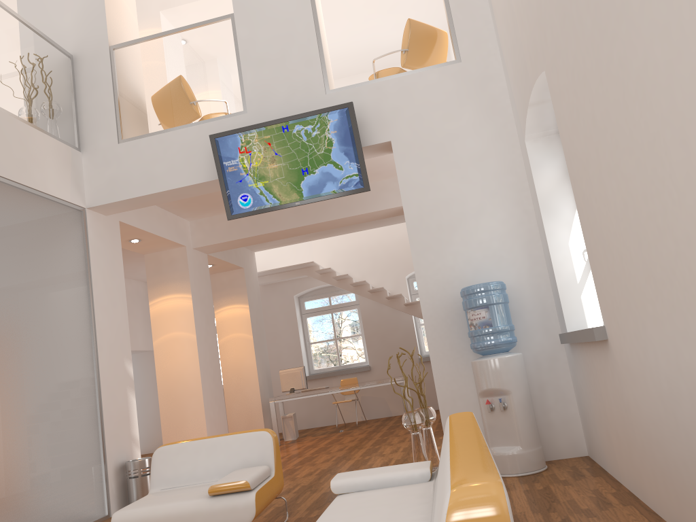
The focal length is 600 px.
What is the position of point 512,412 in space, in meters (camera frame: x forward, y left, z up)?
(4.63, -1.26, -1.16)

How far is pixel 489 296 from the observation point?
4799 mm

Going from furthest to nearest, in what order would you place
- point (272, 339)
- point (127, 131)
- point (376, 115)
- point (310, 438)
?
point (272, 339)
point (310, 438)
point (127, 131)
point (376, 115)

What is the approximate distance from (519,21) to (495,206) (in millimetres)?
1607

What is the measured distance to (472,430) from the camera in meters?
2.43

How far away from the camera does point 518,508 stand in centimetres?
366

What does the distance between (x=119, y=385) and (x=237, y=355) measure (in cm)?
418

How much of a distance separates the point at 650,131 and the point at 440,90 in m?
3.55

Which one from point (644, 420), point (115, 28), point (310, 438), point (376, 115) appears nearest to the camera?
point (644, 420)

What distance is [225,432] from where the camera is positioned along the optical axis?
8438mm

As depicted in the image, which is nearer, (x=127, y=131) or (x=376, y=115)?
(x=376, y=115)

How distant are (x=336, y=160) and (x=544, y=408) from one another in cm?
281

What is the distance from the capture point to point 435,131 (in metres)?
5.54

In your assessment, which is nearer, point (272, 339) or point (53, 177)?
point (53, 177)

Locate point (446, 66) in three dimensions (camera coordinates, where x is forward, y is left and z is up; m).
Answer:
(5.61, -0.92, 1.81)

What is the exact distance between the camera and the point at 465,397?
16.9ft

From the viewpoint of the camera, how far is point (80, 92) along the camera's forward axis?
6327mm

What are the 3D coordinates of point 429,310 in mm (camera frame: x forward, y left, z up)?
(5305, -715, -440)

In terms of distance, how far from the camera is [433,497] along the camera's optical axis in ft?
8.78

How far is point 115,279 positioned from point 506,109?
4.30m

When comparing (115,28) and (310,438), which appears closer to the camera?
(115,28)

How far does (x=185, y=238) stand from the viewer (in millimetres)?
8314

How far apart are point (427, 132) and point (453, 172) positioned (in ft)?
1.49
